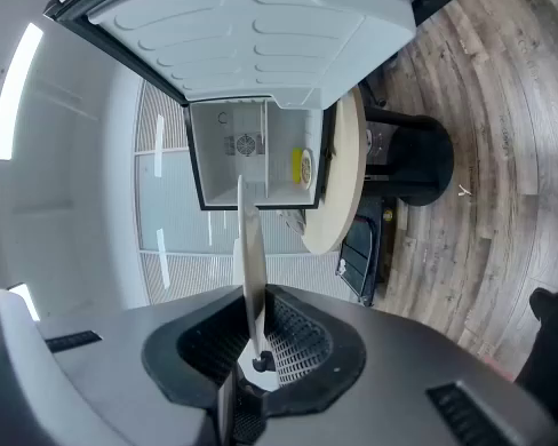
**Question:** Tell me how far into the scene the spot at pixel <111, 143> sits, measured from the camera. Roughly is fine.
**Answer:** I'd say 133 centimetres.

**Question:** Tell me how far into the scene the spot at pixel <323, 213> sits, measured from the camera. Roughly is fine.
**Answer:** I'd say 67 centimetres.

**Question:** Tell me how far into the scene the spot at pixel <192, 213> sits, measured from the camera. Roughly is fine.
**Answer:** I'd say 158 centimetres.

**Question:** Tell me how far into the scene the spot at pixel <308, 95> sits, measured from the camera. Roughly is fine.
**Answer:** I'd say 35 centimetres.

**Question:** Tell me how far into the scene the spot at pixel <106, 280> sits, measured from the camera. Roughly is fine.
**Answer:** I'd say 160 centimetres.

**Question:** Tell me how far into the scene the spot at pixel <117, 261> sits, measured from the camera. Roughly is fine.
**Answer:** I'd say 158 centimetres.

